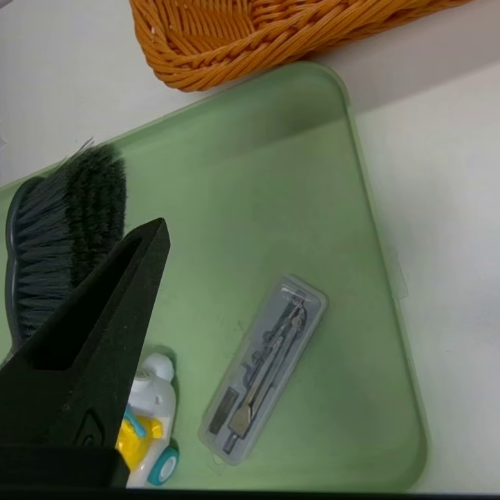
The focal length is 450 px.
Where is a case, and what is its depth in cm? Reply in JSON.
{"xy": [265, 369], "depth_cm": 28.1}
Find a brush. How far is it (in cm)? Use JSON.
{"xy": [60, 235], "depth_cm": 29.1}
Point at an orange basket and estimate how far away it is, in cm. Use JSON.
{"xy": [240, 42], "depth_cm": 21.0}
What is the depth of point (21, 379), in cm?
6.9
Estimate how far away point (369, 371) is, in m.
0.269
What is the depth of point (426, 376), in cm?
25.9
